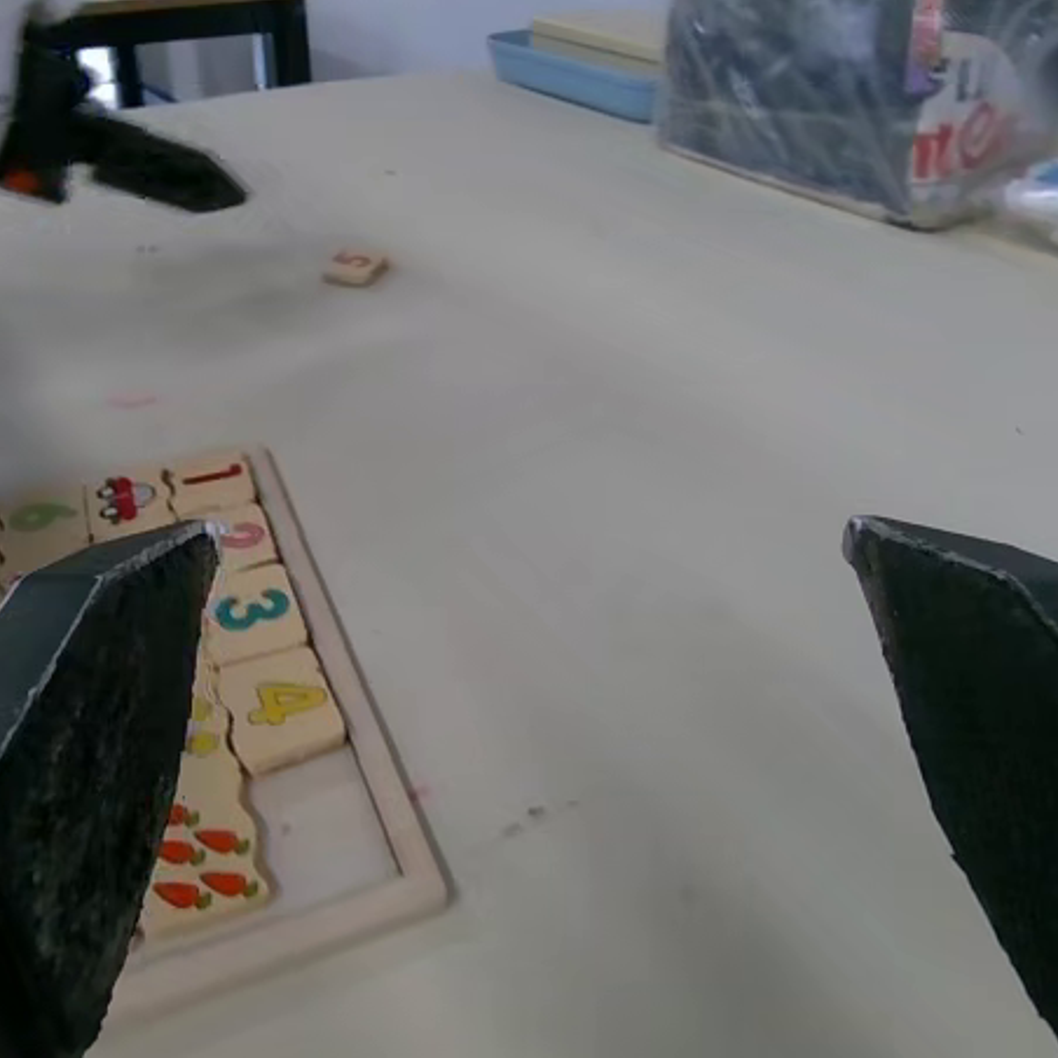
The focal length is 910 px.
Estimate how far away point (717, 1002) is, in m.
0.18
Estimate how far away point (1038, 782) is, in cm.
7.0
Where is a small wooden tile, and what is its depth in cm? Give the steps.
Location: (286, 717)
Opposite edges: (233, 723), (332, 694)
Size in the image = sqrt((332 - 233)^2 + (723 - 694)^2) = 103 px
Real size: about 2.6 cm
Distance = focal length * real size / size in the image = 910 * 2.6 / 103 = 23.0 cm
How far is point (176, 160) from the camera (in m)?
0.42
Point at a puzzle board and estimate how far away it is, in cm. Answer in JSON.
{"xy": [296, 853], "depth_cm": 20.7}
